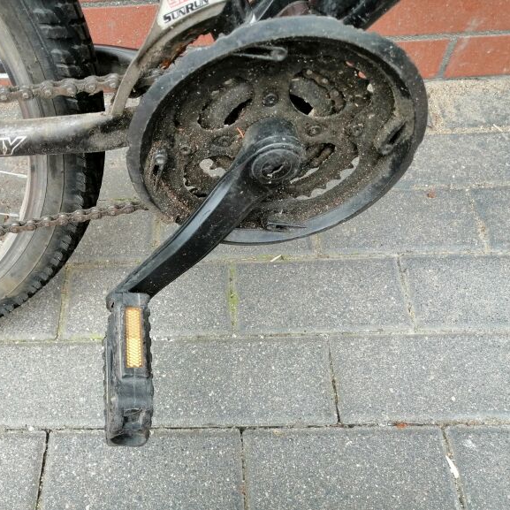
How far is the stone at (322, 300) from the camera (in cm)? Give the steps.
Endpoints: (238, 298), (402, 293)
Real size ≈ 20.0 cm
Size in pixels = √((402 − 238)² + (298 − 293)²) = 164 px
Focal length ≈ 510 px
Distance = focal length × real size ÷ size in pixels = 510 × 20.0 ÷ 164 = 62.2 cm
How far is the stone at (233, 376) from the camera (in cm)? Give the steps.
Endpoints: (155, 385), (330, 379)
Real size ≈ 19.8 cm
Size in pixels = √((330 − 155)² + (385 − 379)²) = 175 px
Distance = focal length × real size ÷ size in pixels = 510 × 19.8 ÷ 175 = 57.7 cm
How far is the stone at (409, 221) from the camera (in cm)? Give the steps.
Endpoints: (318, 235), (477, 230)
Real size ≈ 20.9 cm
Size in pixels = √((477 − 318)² + (235 − 230)²) = 159 px
Distance = focal length × real size ÷ size in pixels = 510 × 20.9 ÷ 159 = 67.0 cm
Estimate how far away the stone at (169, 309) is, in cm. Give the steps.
Endpoints: (67, 302), (226, 300)
Real size ≈ 19.7 cm
Size in pixels = √((226 − 67)² + (302 − 300)²) = 159 px
Distance = focal length × real size ÷ size in pixels = 510 × 19.7 ÷ 159 = 63.2 cm
